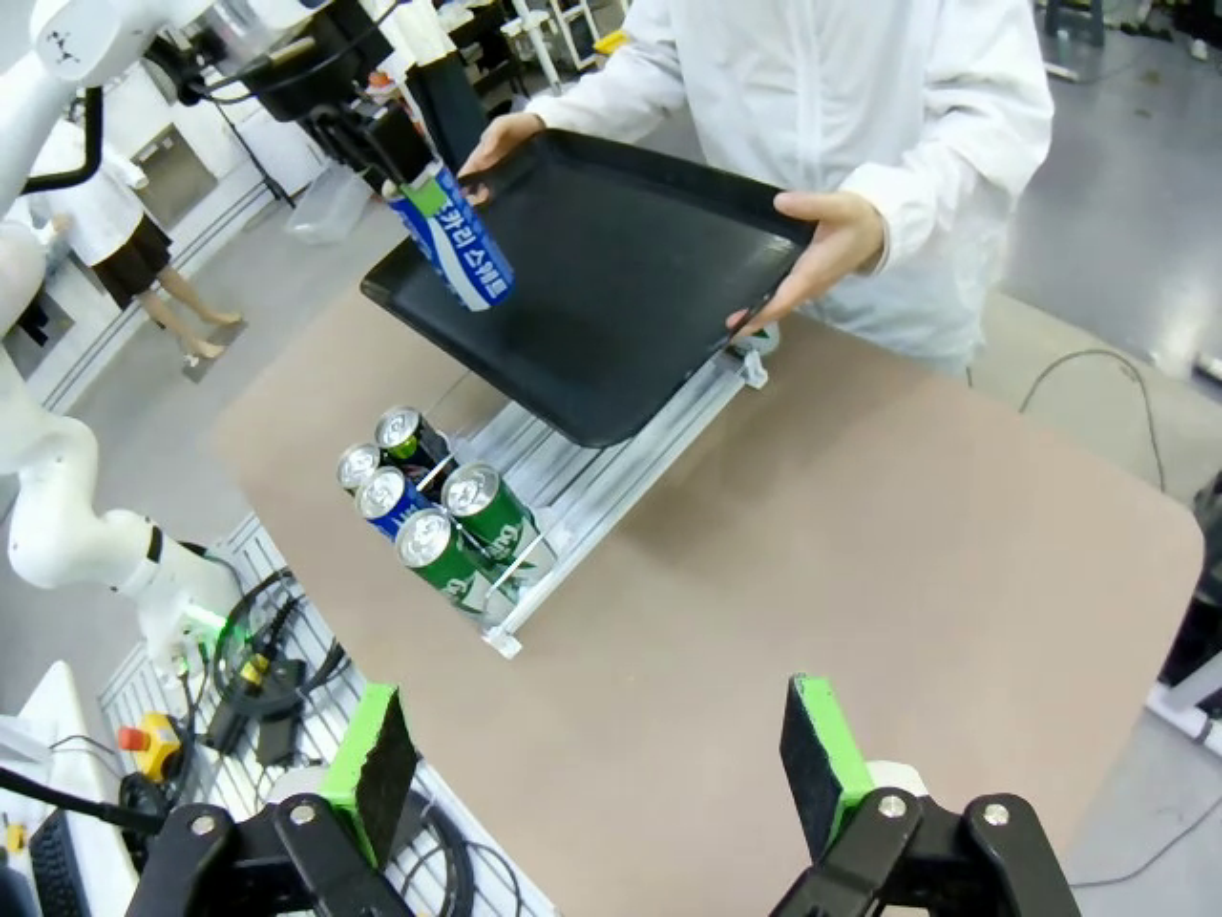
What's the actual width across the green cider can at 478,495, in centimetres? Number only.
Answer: 4.9
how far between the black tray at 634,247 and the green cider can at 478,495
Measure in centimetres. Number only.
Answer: 26.6
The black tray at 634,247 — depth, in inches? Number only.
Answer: 24.0
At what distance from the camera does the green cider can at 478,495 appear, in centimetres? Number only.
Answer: 53.9
